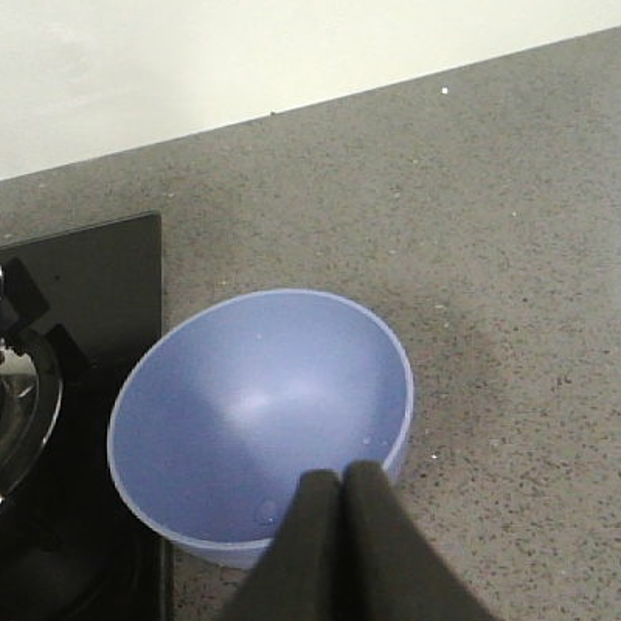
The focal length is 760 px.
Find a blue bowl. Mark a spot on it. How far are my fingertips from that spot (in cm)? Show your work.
Where the fingertips would meet: pixel (348, 522), depth ≈ 11.7 cm
Blue bowl: pixel (278, 385), depth ≈ 42.8 cm
Ahead = object depth - fingertip depth = 42.8 - 11.7 = 31.1 cm
Right of the fingertips ≈ -3.8 cm
Down from the fingertips ≈ 0.8 cm
Distance = √(ahead² + right² + down²) = √(31.1² + (-3.8)² + 0.8²) = 31.3 cm
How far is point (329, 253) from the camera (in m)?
0.54
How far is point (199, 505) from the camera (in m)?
0.38
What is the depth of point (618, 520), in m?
0.37
